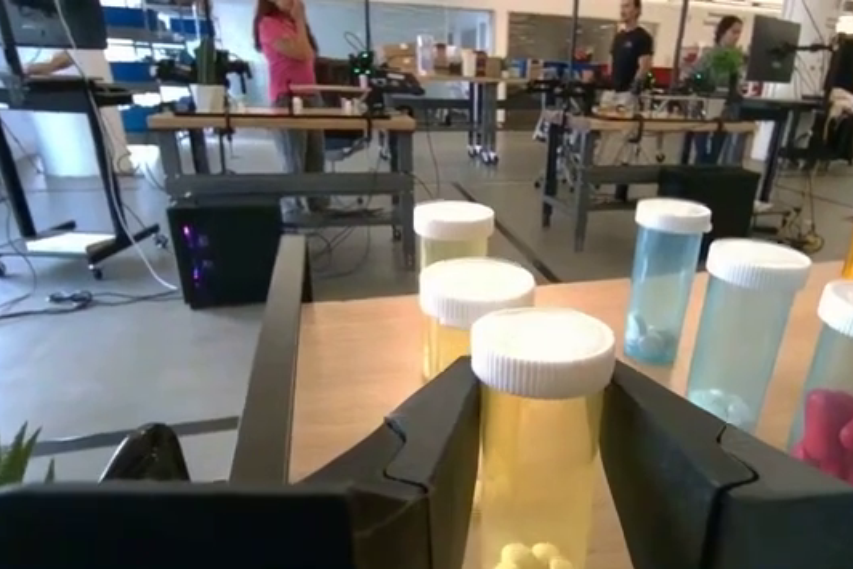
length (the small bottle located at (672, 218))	7 centimeters
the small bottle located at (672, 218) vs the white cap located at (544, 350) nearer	The white cap
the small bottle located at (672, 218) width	2 centimeters
